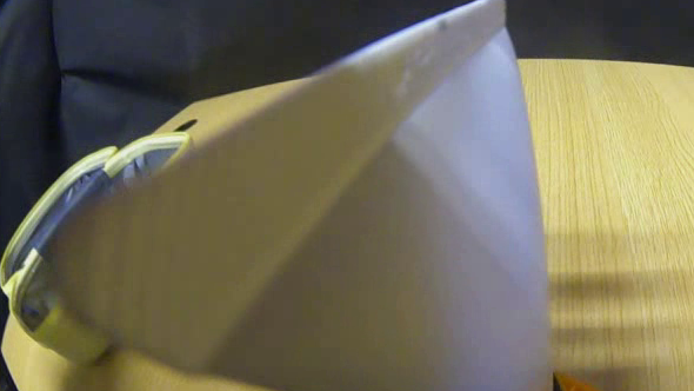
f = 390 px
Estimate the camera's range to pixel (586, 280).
18.6 cm
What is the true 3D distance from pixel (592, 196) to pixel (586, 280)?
8.8 cm
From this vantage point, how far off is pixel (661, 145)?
25.1 cm
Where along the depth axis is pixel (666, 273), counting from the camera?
16.2 cm
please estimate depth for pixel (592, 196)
23.7 cm
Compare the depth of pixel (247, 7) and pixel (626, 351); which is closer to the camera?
pixel (626, 351)
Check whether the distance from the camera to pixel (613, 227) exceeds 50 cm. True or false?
false
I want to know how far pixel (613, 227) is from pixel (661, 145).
13.7 cm
